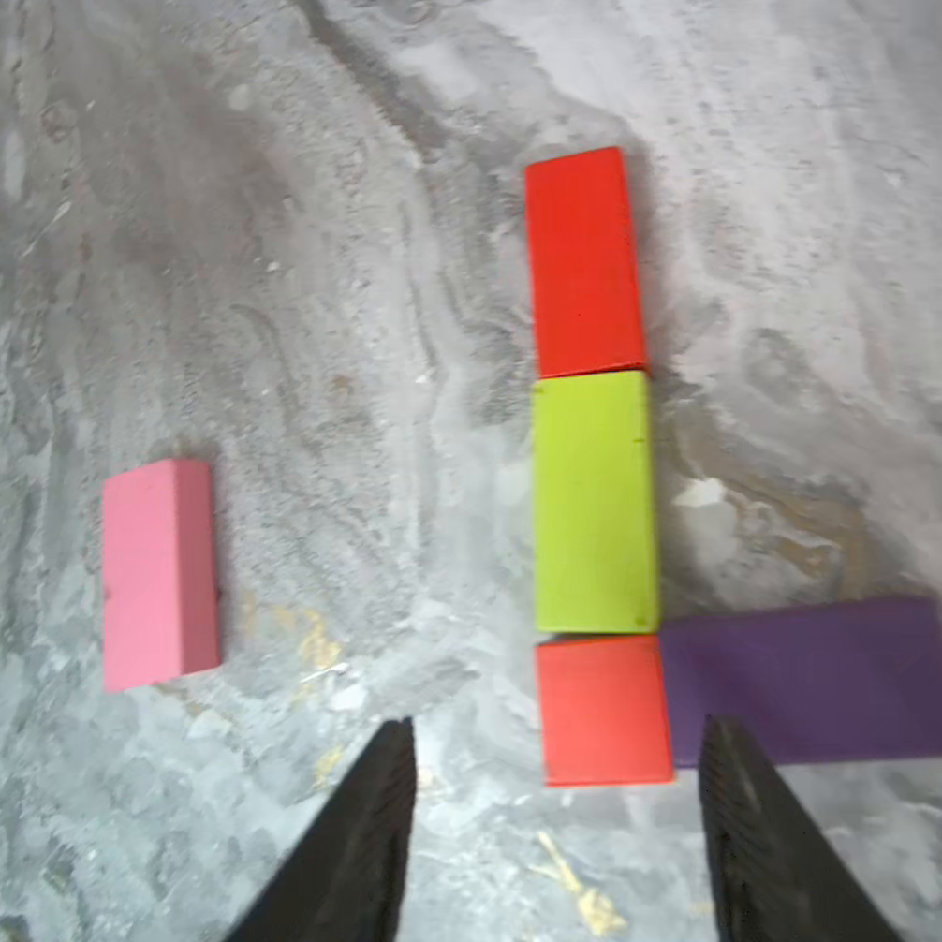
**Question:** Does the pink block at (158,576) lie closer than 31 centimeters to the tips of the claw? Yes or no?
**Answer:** yes

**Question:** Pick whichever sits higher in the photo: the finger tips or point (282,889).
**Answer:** the finger tips

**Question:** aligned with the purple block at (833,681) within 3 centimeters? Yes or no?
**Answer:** no

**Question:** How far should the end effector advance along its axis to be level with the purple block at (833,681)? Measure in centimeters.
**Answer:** around 3.5 centimeters

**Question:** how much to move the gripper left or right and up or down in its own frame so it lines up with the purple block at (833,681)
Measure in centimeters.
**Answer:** right by 5.8 centimeters; down by 2.4 centimeters

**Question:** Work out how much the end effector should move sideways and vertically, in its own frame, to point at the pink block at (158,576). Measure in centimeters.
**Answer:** left by 12.1 centimeters; down by 3.9 centimeters

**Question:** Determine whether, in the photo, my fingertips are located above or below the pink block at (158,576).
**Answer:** below

